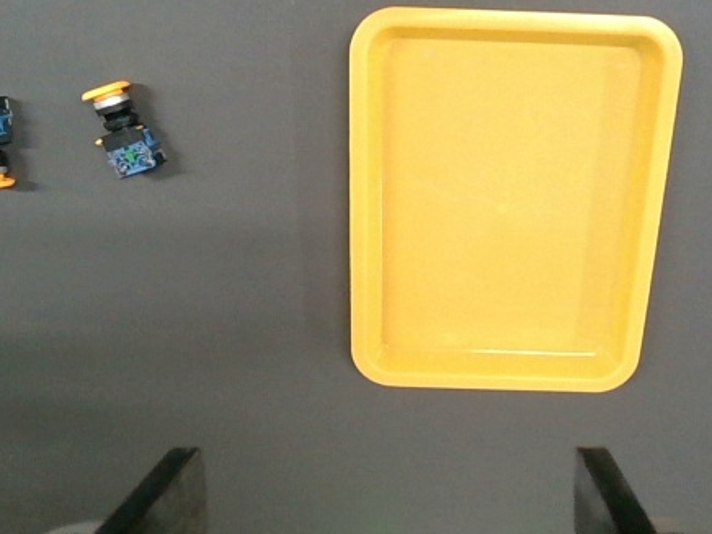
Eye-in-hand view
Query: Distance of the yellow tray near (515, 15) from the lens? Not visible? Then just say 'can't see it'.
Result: 0.481 m
